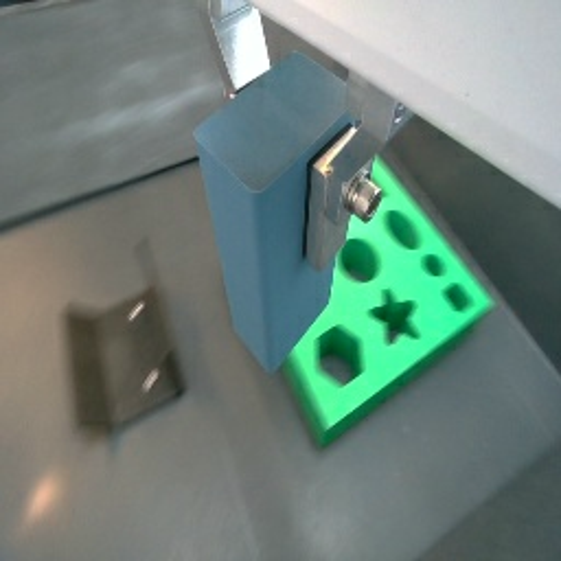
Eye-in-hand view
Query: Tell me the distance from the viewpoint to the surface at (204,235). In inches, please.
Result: 19.4
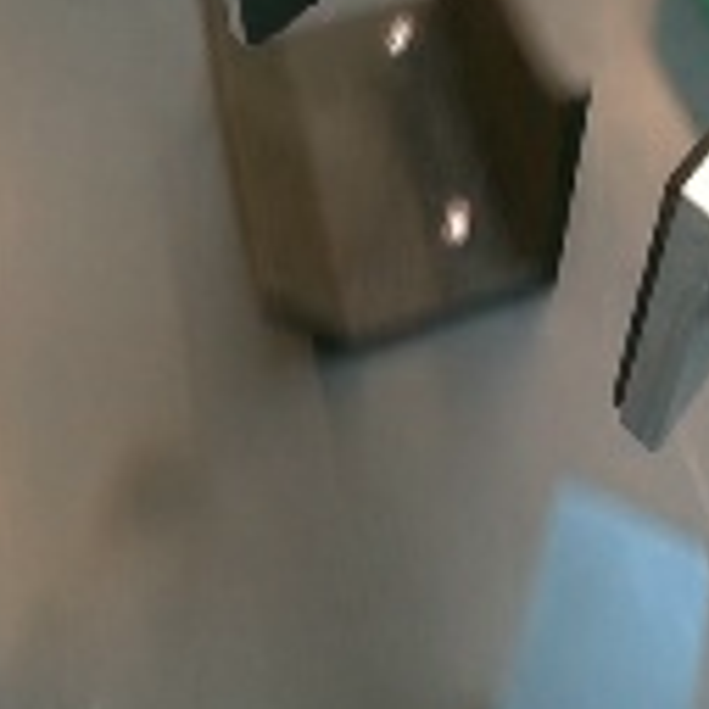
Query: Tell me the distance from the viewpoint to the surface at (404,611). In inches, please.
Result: 10.6
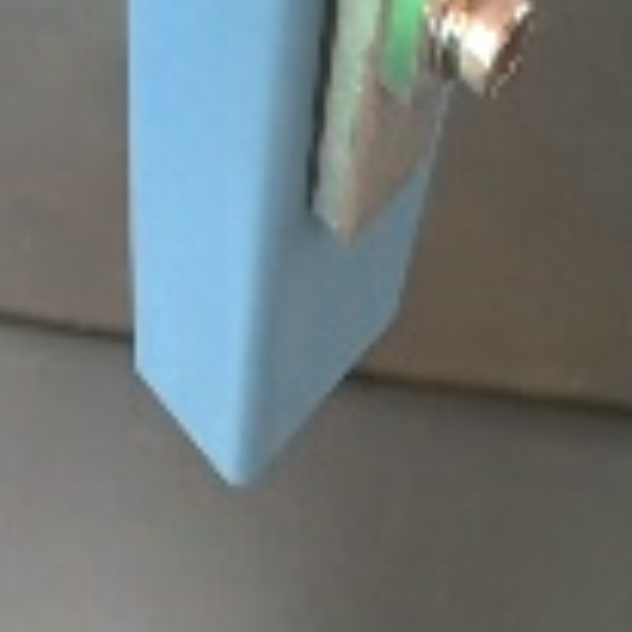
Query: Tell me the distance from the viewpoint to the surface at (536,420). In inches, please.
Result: 14.4
